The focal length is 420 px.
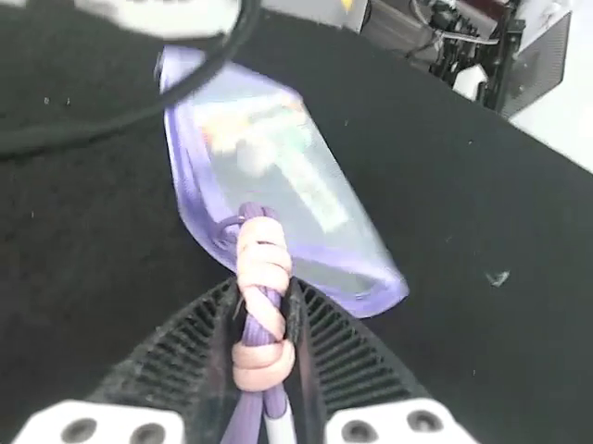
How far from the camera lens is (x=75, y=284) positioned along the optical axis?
0.954 feet

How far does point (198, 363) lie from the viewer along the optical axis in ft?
0.307

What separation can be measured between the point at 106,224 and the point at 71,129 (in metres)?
0.086

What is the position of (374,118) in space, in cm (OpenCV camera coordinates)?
(6.9, -10.1, 40.8)

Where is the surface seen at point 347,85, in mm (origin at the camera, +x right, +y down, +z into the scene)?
(43, -136, 417)

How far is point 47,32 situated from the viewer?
0.369 m

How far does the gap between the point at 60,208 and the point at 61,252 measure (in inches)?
1.37

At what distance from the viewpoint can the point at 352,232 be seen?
348 millimetres

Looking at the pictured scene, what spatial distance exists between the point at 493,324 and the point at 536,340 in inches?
1.64

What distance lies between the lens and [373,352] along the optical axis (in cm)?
9.6

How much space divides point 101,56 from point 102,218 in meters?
0.158

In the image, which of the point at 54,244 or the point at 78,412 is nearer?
the point at 78,412

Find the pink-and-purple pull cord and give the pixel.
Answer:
(259, 277)

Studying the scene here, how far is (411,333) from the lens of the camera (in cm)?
33.4

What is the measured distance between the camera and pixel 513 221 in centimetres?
40.1

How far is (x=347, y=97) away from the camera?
411 millimetres

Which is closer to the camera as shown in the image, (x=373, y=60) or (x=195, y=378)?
(x=195, y=378)

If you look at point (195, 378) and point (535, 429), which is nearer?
point (195, 378)
